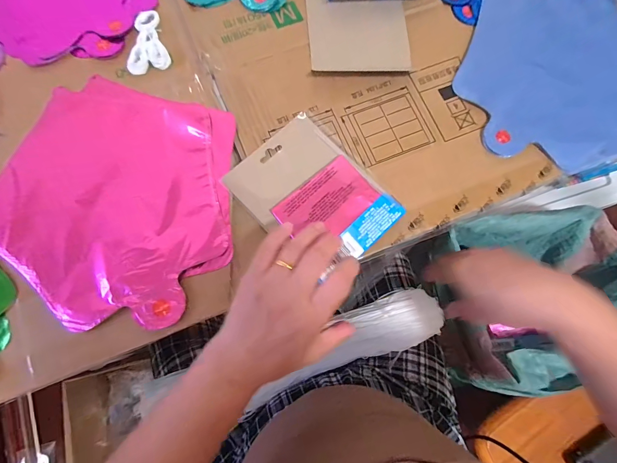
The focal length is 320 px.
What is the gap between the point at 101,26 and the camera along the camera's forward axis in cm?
36.8

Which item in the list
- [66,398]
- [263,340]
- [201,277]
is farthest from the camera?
[66,398]

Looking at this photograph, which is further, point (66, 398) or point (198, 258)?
point (66, 398)

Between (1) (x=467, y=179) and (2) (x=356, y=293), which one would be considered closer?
(1) (x=467, y=179)

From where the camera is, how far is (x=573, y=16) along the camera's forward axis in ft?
1.29

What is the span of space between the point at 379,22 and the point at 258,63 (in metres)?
0.15

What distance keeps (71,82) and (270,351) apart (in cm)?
35.9

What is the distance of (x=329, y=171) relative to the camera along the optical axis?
12.84 inches

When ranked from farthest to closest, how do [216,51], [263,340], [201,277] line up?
[216,51]
[201,277]
[263,340]

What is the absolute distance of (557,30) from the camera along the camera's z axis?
39.1 centimetres

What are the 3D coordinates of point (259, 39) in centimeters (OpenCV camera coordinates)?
(-5.6, -21.8, 37.6)

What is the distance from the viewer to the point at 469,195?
34.2 centimetres

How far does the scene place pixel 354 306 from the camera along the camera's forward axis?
1.743 ft

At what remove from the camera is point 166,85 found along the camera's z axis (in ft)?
1.17

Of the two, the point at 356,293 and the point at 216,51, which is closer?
the point at 216,51

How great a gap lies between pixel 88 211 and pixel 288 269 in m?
0.21

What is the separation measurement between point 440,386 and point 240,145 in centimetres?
42.7

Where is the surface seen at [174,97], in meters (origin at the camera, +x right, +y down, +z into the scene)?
(-0.146, -0.145, 0.351)

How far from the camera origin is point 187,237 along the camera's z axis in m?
0.31

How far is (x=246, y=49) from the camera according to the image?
0.37 metres

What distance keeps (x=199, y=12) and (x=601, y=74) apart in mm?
471

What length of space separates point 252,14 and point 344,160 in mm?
218

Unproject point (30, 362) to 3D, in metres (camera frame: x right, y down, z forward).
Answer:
(-0.246, 0.116, 0.276)
